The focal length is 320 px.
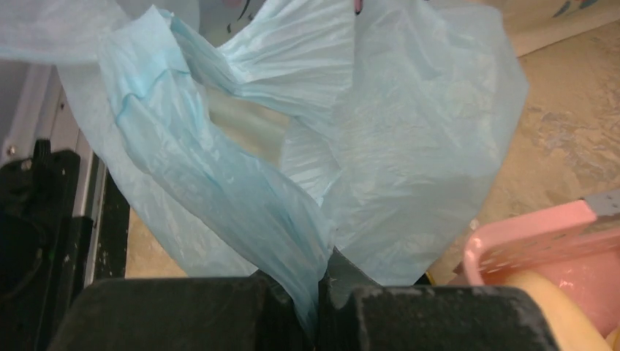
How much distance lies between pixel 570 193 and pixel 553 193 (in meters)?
0.012

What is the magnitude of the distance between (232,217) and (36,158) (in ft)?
1.016

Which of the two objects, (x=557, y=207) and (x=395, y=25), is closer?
(x=557, y=207)

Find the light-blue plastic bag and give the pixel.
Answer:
(292, 161)

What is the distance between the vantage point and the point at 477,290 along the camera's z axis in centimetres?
3.3

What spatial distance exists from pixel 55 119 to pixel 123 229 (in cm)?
16.1

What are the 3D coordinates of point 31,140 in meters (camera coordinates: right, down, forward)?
(-0.279, -0.038, 0.307)

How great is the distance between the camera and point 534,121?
0.262 meters

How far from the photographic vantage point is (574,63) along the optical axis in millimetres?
285

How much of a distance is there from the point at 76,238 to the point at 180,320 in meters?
0.289

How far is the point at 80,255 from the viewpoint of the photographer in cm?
24.8

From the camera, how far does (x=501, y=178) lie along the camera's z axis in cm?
24.3

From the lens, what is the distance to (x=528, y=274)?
17.7 centimetres

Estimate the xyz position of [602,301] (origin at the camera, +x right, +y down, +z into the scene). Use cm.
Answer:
(17.5, 7.5, 19.2)

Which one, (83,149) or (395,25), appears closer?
(395,25)

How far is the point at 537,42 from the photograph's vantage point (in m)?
0.291

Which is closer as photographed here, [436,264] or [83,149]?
[436,264]

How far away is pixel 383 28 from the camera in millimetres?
239
